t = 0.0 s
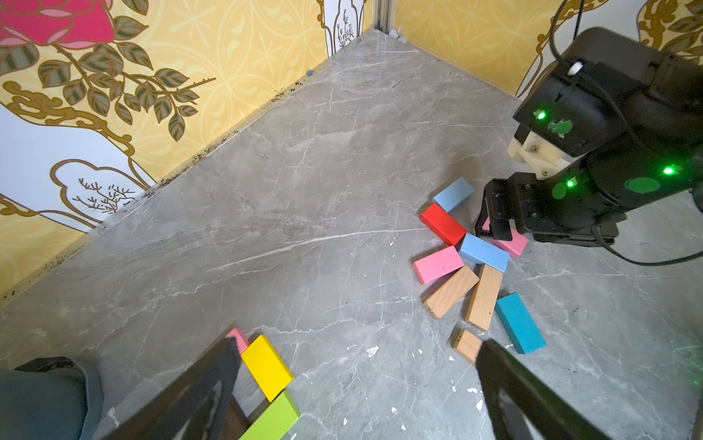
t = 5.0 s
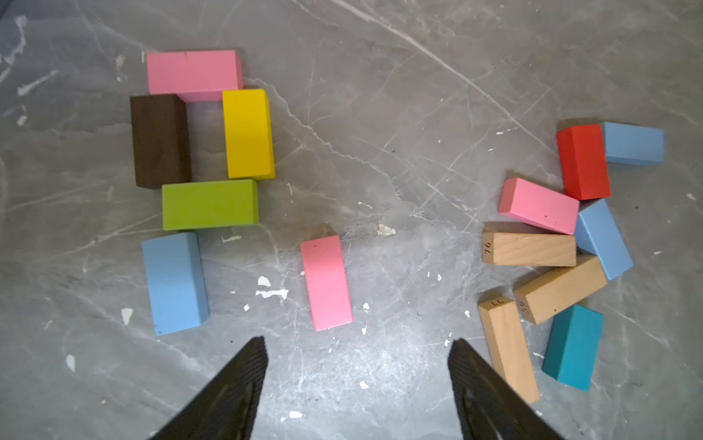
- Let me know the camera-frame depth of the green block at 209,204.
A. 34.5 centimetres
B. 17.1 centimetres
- B. 17.1 centimetres
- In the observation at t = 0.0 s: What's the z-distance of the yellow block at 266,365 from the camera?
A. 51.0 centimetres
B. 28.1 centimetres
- B. 28.1 centimetres
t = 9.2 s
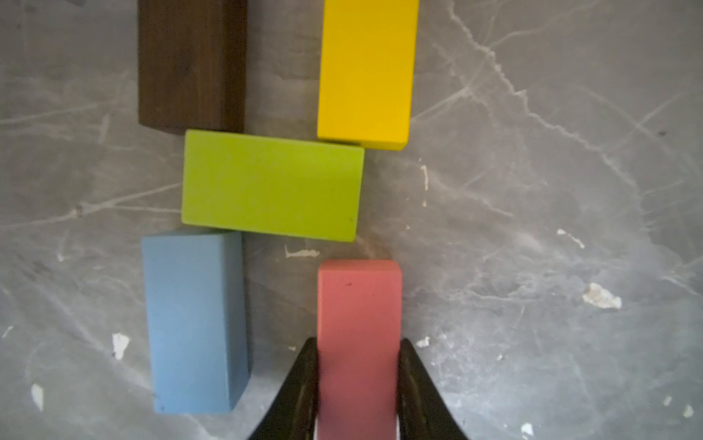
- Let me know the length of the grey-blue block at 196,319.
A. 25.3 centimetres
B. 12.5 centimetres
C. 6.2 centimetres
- C. 6.2 centimetres
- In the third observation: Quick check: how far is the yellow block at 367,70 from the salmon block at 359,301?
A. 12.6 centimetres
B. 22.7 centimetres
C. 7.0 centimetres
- C. 7.0 centimetres
